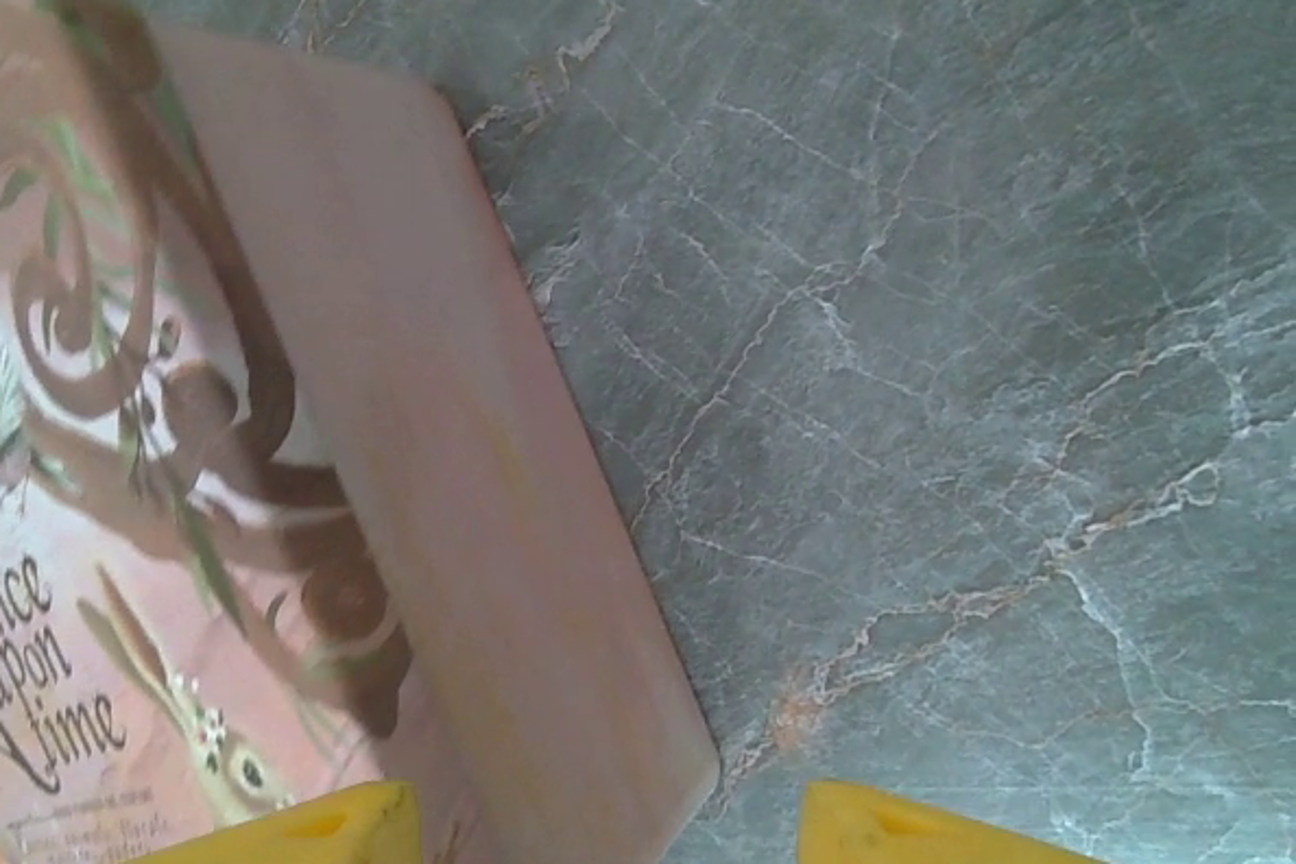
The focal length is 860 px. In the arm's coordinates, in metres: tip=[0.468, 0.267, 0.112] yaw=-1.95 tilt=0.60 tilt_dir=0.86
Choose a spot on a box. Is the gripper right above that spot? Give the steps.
Box: pixel (265, 537)
Going straight down, the gripper lands at: (856, 582)
Offset right in the picture ≈ -0.055 m
Offset up in the picture ≈ 0.023 m
Picture right, in the arm's axes = (cos(yaw), sin(yaw)) = (cos(-1.95), sin(-1.95)) = (-0.370, -0.929)
Picture up, in the arm's axes = (-sin(yaw), cos(yaw)) = (0.929, -0.370)
Move = offset right · picture right + offset up · picture up = -0.055 · (-0.370, -0.929) + 0.023 · (0.929, -0.370) = (0.042, 0.043) m
New position = tip + move = (0.468, 0.267) + (0.042, 0.043) = (0.510, 0.310) m
Length of the move = √(0.042² + 0.043²) = 0.060 m
Lined up (within 0.02 m)? 0.060 ≥ 0.02, so no
